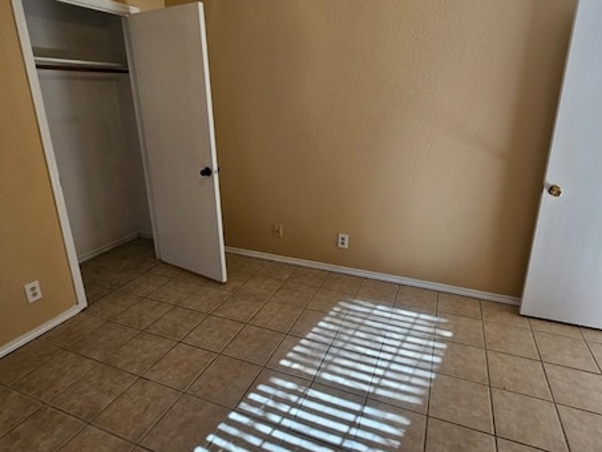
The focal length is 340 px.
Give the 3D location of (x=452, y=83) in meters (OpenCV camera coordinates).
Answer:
(0.95, -0.90, 2.00)

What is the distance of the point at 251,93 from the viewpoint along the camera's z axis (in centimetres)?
254

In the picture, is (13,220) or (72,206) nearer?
(13,220)

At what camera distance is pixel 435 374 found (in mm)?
1836

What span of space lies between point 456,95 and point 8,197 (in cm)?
266

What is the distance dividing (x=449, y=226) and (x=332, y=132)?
3.48 ft

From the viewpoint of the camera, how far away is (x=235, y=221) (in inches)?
120

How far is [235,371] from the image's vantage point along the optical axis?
190 cm

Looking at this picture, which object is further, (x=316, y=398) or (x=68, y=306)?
(x=68, y=306)

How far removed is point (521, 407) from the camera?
5.30 ft

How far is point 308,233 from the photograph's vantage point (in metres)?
2.79

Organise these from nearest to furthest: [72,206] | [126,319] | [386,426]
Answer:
1. [386,426]
2. [126,319]
3. [72,206]

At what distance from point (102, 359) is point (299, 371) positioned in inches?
43.0

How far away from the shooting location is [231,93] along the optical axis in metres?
2.61

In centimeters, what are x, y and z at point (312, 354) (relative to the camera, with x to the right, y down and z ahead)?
(8, 71, 200)

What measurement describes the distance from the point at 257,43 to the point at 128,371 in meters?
2.23

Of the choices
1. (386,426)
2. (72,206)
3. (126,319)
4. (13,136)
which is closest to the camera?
(386,426)

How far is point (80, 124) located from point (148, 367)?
2.18 m

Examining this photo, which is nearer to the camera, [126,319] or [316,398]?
[316,398]

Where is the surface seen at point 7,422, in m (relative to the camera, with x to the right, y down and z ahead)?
(-1.30, 0.86, 1.69)

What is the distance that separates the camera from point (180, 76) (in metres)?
2.26

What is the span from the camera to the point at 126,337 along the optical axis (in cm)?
219

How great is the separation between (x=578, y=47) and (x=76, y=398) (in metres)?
3.07
